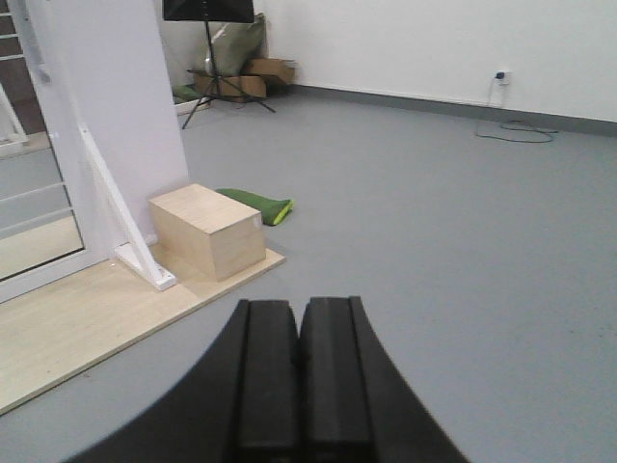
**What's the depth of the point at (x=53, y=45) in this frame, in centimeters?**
163.4 centimeters

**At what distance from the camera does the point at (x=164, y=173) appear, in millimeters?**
2030 millimeters

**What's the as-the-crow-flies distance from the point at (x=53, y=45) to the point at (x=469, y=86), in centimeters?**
267.0 centimeters

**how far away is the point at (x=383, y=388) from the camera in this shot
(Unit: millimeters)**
102 millimeters

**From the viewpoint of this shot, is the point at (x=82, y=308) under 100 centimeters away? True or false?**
False

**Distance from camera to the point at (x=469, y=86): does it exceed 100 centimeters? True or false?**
True

